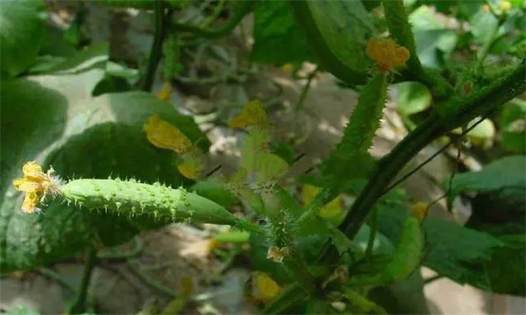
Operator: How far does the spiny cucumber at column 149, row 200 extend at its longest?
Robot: About 3.1 in.
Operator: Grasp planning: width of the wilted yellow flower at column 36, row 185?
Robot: About 0.7 in.
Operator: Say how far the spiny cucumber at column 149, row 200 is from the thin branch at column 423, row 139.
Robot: About 5.3 in.
